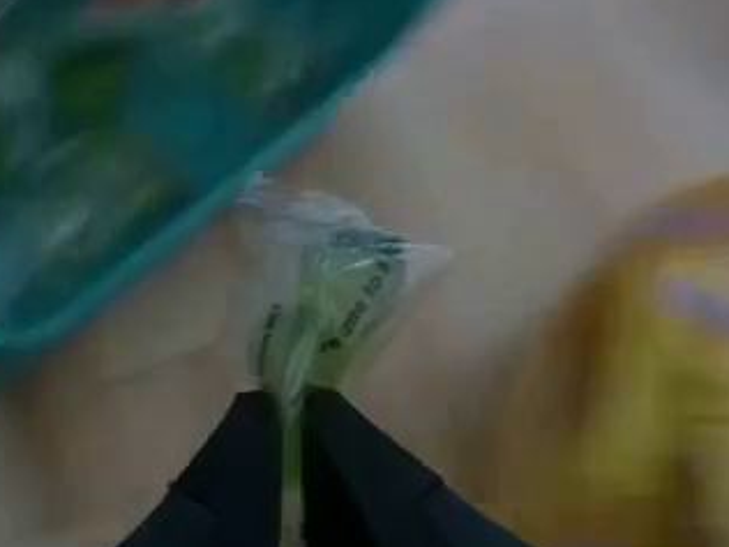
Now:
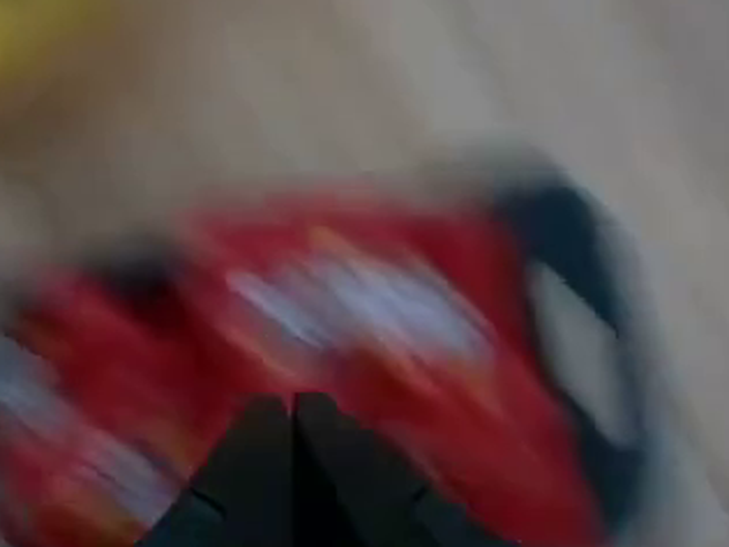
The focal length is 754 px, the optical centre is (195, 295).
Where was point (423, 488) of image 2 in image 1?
on the gripper
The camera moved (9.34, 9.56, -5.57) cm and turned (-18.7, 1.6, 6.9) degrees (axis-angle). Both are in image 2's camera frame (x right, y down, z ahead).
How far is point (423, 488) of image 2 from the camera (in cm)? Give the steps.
In image 1: it moves with the camera, so can't triangulate
Depth by eye ≈ 7.4 cm
